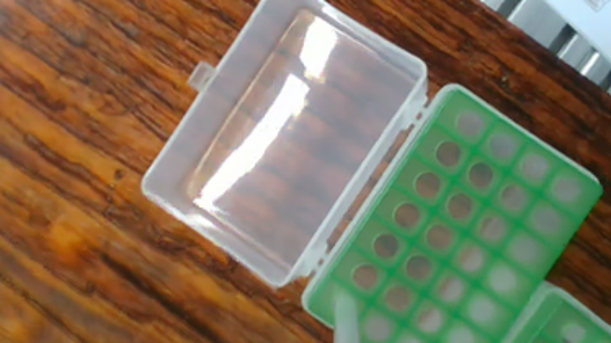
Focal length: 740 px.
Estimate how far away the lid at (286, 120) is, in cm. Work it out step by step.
Physical span ≈ 15.5 cm
Edge pixels: (209, 237), (353, 21)
Span in the image = √((353 - 209)² + (237 - 21)²) = 260 px
Distance from the camera = focal length · physical span / span in the image = 740 · 15.5 / 260 = 44.1 cm
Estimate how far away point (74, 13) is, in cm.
45.2
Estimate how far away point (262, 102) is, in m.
0.433
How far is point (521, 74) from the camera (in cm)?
46.4
